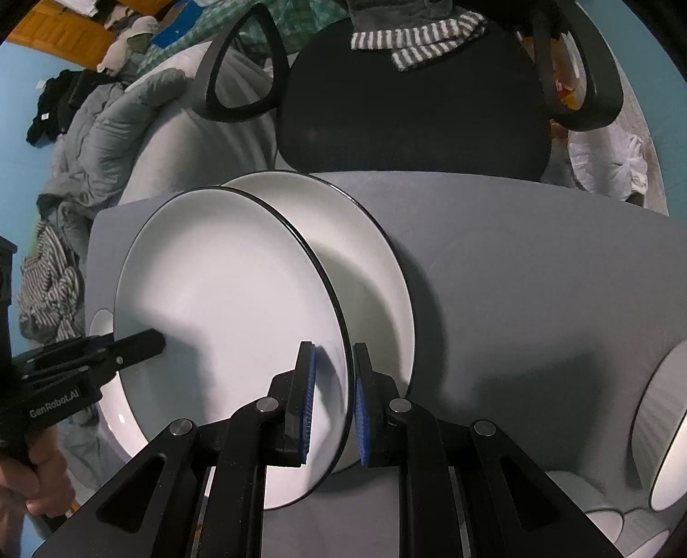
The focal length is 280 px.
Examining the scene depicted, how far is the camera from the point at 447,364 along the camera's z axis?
13.3 centimetres

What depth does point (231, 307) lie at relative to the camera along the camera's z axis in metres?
0.145

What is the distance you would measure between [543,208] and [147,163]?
0.878 meters

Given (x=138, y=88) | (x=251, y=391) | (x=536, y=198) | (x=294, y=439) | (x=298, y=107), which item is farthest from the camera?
(x=138, y=88)

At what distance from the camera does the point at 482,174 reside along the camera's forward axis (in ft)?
1.096

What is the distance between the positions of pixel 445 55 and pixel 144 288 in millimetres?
511

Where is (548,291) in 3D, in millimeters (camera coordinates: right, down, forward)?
(104, 6, 116)

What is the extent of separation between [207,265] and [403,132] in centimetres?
34.3

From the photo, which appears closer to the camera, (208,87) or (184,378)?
(184,378)

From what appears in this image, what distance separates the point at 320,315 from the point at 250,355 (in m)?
0.054

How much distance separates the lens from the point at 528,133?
11.63 inches

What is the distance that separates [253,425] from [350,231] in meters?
0.097

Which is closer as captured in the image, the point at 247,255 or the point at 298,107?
the point at 247,255

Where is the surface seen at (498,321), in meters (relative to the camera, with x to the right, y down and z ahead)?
(0.078, 0.021, 0.125)

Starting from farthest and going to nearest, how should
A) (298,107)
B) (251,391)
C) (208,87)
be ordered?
(298,107) → (208,87) → (251,391)

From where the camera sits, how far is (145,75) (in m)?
0.683

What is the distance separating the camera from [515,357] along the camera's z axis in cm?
12.1

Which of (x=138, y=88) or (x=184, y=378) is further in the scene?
(x=138, y=88)

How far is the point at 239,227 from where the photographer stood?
0.408ft

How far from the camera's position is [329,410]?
11.1 cm

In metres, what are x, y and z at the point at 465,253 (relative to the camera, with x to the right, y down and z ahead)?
(0.061, -0.013, 0.132)

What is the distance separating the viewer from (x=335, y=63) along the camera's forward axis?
15.64 inches

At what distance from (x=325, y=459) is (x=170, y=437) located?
0.070m
